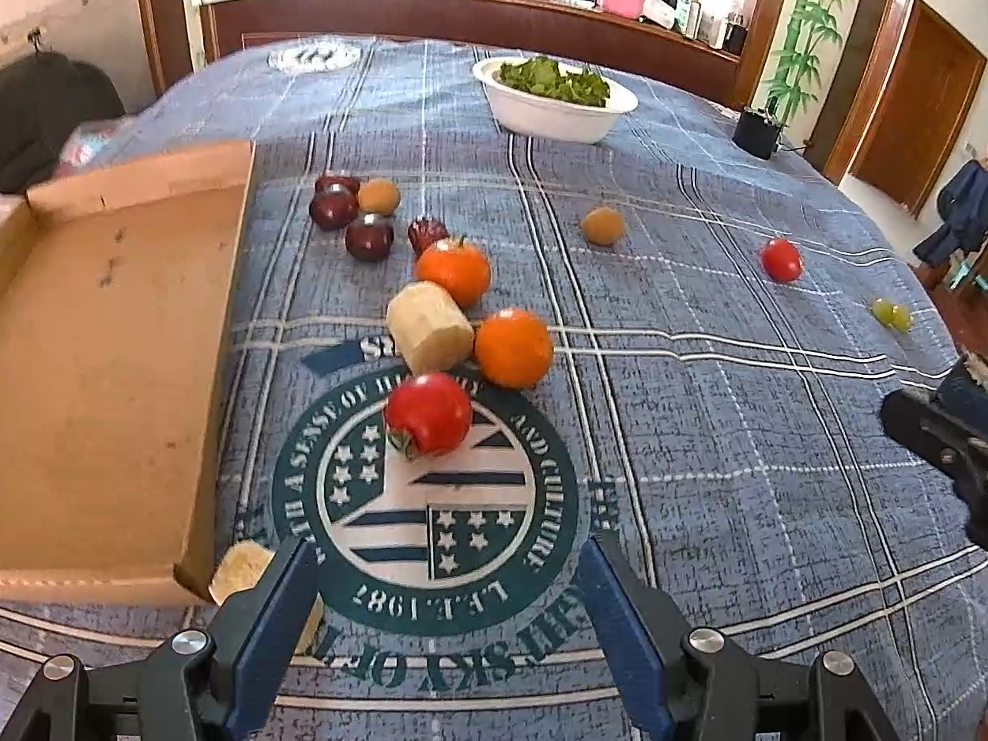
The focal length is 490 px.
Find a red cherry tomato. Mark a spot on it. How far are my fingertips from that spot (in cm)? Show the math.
Where the fingertips would meet: pixel (445, 543), depth ≈ 13.1 cm
Red cherry tomato: pixel (429, 410), depth ≈ 17.5 cm
Ahead = object depth - fingertip depth = 17.5 - 13.1 = 4.4 cm
Right of the fingertips ≈ -0.6 cm
Down from the fingertips ≈ -3.7 cm
Distance = √(ahead² + right² + down²) = √(4.4² + (-0.6)² + (-3.7)²) = 5.8 cm
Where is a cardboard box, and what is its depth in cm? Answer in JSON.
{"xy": [47, 463], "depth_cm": 16.5}
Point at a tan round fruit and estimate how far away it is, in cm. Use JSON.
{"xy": [605, 224], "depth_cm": 27.4}
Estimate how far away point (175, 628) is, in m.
0.140
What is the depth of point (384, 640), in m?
0.147
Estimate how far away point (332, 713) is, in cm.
13.0
